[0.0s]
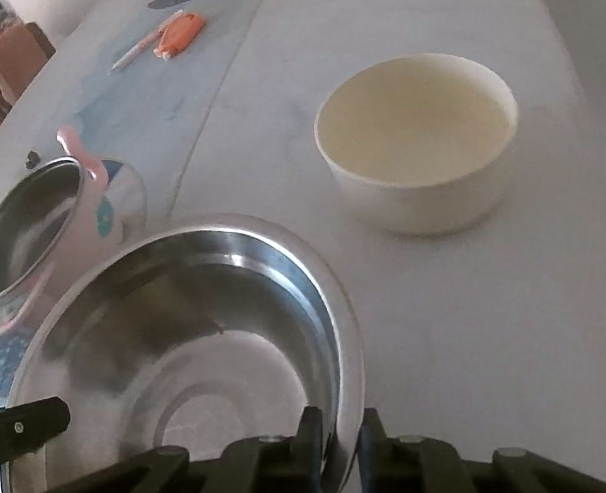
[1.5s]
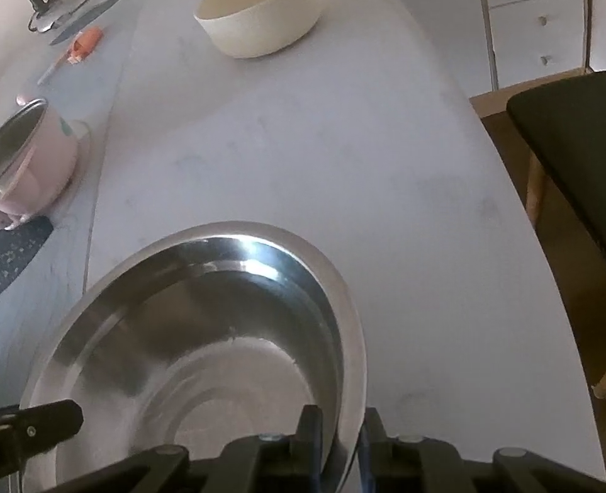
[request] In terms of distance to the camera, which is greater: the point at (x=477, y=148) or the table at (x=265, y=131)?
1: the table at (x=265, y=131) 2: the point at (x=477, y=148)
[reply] 1
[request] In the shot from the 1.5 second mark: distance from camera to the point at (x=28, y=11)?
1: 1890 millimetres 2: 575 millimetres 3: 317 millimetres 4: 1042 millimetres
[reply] 4
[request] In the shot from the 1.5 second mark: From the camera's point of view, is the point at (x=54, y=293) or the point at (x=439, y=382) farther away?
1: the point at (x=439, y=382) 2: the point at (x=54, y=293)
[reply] 2
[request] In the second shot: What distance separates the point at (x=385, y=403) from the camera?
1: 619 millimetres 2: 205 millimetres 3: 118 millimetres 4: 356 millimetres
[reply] 2
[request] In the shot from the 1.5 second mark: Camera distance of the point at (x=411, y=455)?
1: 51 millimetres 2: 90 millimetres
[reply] 2
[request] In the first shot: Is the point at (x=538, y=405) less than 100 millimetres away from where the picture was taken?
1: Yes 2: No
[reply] 2
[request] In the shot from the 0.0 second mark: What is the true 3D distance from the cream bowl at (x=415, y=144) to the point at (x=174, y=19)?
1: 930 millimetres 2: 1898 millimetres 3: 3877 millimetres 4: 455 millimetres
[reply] 4
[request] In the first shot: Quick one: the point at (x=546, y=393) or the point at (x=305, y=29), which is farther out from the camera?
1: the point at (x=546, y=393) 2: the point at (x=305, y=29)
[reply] 2
